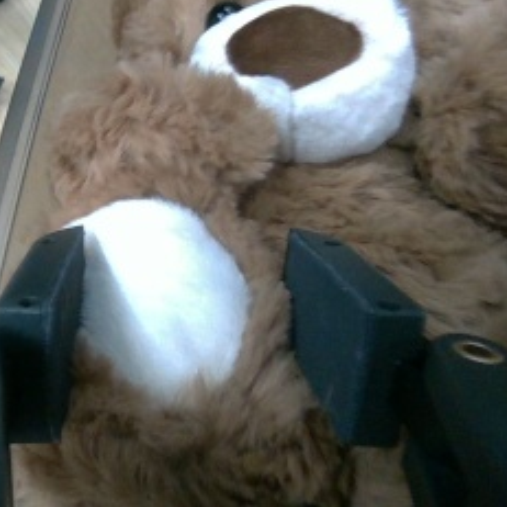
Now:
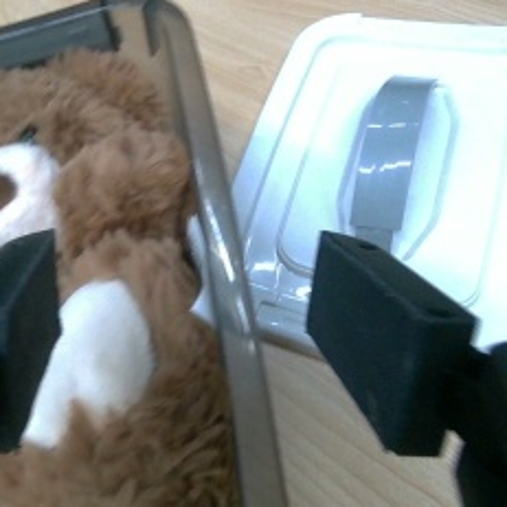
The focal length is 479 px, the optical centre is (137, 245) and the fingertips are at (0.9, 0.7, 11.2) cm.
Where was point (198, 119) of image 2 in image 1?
out of view
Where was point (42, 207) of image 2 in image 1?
[387, 82]
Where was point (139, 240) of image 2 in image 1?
out of view
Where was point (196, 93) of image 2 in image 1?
out of view
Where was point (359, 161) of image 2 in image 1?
out of view
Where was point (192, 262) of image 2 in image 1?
out of view
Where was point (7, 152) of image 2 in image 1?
out of view
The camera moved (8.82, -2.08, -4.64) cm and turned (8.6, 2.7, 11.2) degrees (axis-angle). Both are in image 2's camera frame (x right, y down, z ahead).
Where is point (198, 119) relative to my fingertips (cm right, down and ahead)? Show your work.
In image 1: out of view, so can't triangulate
Depth by eye ~ 16.4 cm
Right of the camera = (x - centre x) * depth / focal length = (198 - 137) * 16.4 / 479 = 2.1 cm
Down from the camera = (y - centre y) * depth / focal length = (119 - 245) * 16.4 / 479 = -4.3 cm
From the fingertips = (right, down, depth) - fingertips = (2.1, -4.3, 16.4) - (0.9, 0.7, 11.2) = (1.2, -5.0, 5.2) cm
Between the fingers? no
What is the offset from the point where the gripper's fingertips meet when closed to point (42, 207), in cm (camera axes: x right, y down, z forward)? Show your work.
In image 1: (387, 82)
Lens distortion: small
Corrected for the turn = (387, 82) rotated by (-8.6, -2.7, -11.2) degrees = (322, 121)
Parallax in x = 322 - 42 = 280 px
Pixels from centre = 322 - 137 = 185 px
Depth = (focal length * move right - pixels from centre * move ahead) / parallax = (479 * 8.82 - 185 * (-4.64)) / 280 = (4224.78 - (-858.4)) / 280 = 5083.18 / 280 = 18.2 cm
Right of the camera = (x - centre x) * depth / focal length = (42 - 137) * 18.2 / 479 = -3.6 cm
Down from the camera = (y - centre y) * depth / focal length = (207 - 245) * 18.2 / 479 = -1.4 cm
From the fingertips = (right, down, depth) - fingertips = (-3.6, -1.4, 18.2) - (0.9, 0.7, 11.2) = (-4.5, -2.1, 7.0) cm
Between the fingers? no
